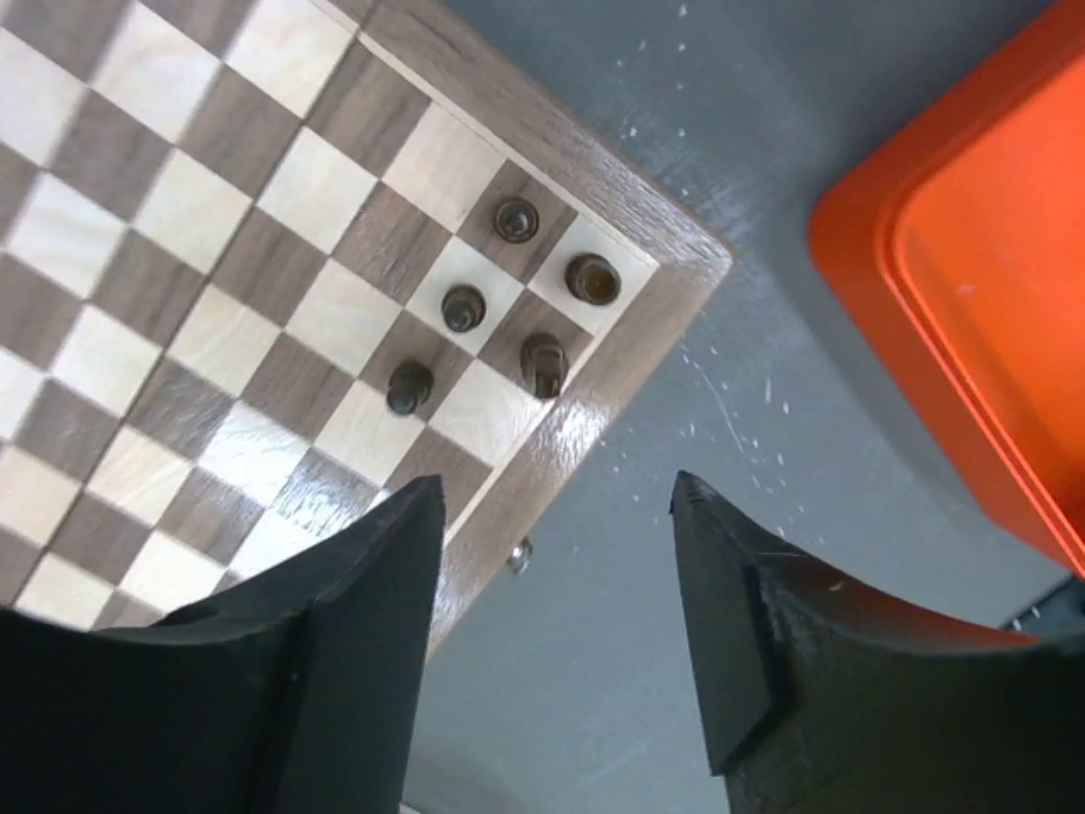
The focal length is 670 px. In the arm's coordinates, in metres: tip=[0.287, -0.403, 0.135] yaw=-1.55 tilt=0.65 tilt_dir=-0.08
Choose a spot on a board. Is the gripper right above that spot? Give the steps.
Board: at (255, 187)
Spot straight below the gripper: (540, 404)
Error right in the picture ≈ -0.091 m
Error up in the picture ≈ 0.076 m
Picture right, in the arm's axes = (cos(yaw), sin(yaw)) = (cos(-1.55), sin(-1.55)) = (0.021, -1.000)
Picture up, in the arm's axes = (-sin(yaw), cos(yaw)) = (1.000, 0.021)
Move = error right × picture right + error up × picture up = -0.091 × (0.021, -1.000) + 0.076 × (1.000, 0.021) = (0.074, 0.093) m
New position = tip + move = (0.287, -0.403) + (0.074, 0.093) = (0.361, -0.310) m
Length of the move = √(0.074² + 0.093²) = 0.119 m
Lined up (within 0.02 m)? 0.119 ≥ 0.02, so no
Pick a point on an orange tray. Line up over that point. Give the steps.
Orange tray: at (946, 241)
Spot straight below the gripper: (540, 404)
Error right in the picture ≈ 0.161 m
Error up in the picture ≈ 0.057 m
Picture right, in the arm's axes = (cos(yaw), sin(yaw)) = (cos(-1.55), sin(-1.55)) = (0.021, -1.000)
Picture up, in the arm's axes = (-sin(yaw), cos(yaw)) = (1.000, 0.021)
Move = error right × picture right + error up × picture up = 0.161 × (0.021, -1.000) + 0.057 × (1.000, 0.021) = (0.060, -0.160) m
New position = tip + move = (0.287, -0.403) + (0.060, -0.160) = (0.347, -0.563) m
Length of the move = √(0.060² + (-0.160)²) = 0.171 m
Lined up before the move (within 0.02 m)? 0.171 ≥ 0.02, so no
